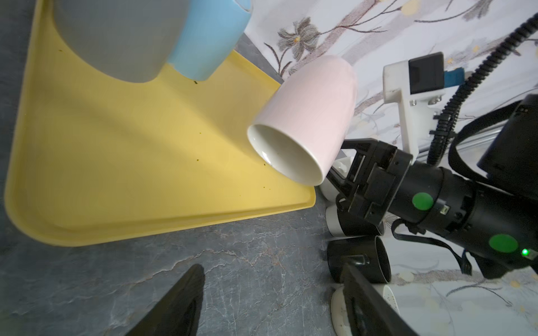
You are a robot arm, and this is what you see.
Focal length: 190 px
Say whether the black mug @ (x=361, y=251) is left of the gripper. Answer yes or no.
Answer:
No.
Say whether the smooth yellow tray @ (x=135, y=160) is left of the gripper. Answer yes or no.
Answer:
Yes.
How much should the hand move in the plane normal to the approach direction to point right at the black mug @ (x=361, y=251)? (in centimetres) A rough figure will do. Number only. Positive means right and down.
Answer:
16, 20
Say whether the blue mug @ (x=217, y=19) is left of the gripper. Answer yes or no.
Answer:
Yes.
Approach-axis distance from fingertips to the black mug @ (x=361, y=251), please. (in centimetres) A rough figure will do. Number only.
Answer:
18
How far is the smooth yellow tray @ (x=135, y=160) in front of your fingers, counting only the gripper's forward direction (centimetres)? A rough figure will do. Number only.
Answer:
9
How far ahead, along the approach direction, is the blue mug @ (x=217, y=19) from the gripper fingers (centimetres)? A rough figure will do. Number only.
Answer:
18
